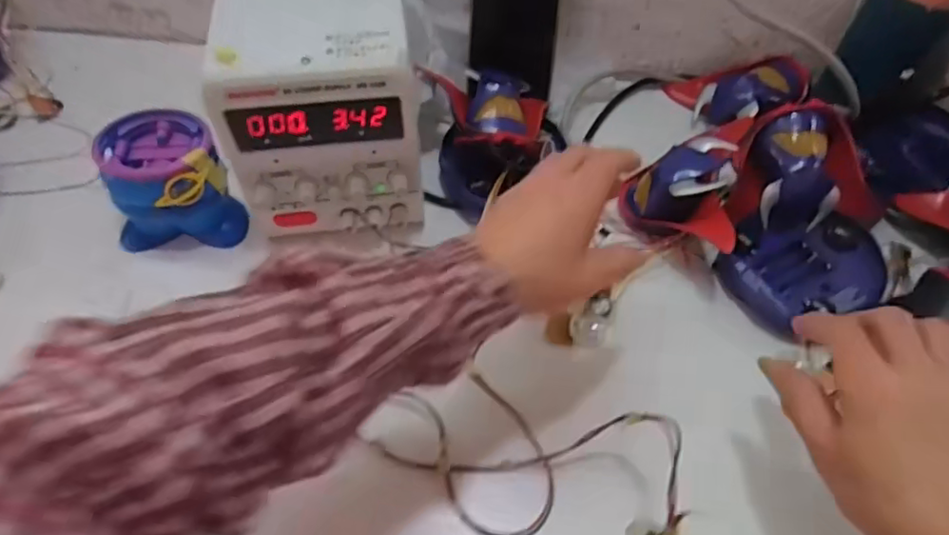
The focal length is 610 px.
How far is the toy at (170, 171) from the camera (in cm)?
46.5
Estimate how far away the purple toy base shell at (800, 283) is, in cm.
45.5
